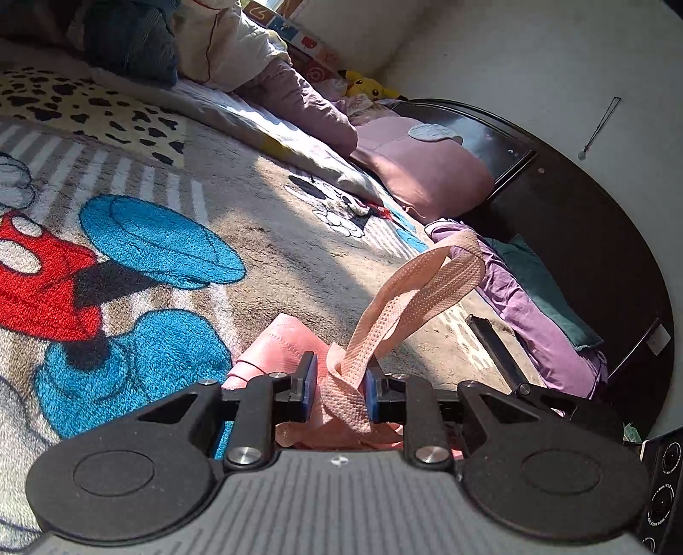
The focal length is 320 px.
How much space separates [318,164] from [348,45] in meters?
1.566

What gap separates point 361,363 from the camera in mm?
134

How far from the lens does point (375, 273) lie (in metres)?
0.364

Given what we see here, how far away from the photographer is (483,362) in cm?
36.1

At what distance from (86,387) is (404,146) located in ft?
3.492

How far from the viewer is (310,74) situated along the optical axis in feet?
5.117

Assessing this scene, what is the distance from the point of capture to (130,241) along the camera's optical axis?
0.159 m

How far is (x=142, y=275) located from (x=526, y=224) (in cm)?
111.4

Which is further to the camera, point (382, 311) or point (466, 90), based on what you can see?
point (466, 90)

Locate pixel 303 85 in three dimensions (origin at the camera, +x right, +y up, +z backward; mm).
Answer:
(-112, 645, -884)

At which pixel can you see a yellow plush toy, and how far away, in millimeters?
[367,86], 1571 millimeters

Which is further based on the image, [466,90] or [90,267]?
[466,90]

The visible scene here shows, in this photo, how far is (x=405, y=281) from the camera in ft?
0.479

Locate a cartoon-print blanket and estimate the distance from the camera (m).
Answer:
(265, 239), 0.262 m

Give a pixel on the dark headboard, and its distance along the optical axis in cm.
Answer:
[598,239], 77.9 cm

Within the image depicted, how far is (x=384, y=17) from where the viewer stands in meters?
1.430

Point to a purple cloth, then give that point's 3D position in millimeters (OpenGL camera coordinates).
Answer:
(538, 316), at (446, -71, -611)

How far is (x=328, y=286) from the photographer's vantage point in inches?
10.60

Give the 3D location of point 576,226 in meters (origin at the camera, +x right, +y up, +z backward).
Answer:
(0.794, 0.193, -0.838)

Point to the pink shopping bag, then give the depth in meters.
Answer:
(282, 346), 0.152 meters

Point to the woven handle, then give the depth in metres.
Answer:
[427,290], 0.147 metres

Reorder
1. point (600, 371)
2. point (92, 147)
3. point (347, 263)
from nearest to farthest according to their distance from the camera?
1. point (92, 147)
2. point (347, 263)
3. point (600, 371)

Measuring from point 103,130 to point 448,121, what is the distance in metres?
1.415
